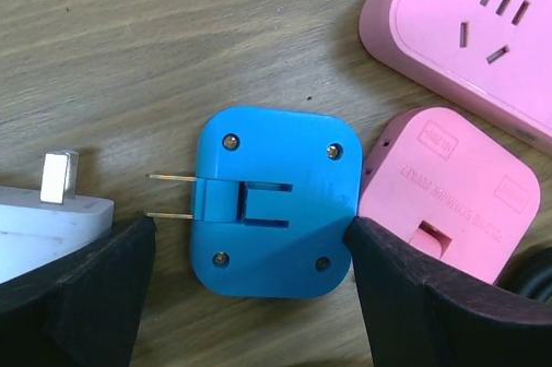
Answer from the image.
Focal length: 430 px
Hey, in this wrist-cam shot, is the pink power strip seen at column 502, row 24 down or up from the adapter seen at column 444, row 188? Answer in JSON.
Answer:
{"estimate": "up"}
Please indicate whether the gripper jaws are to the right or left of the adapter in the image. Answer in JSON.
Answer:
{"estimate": "left"}
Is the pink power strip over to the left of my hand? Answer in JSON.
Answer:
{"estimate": false}
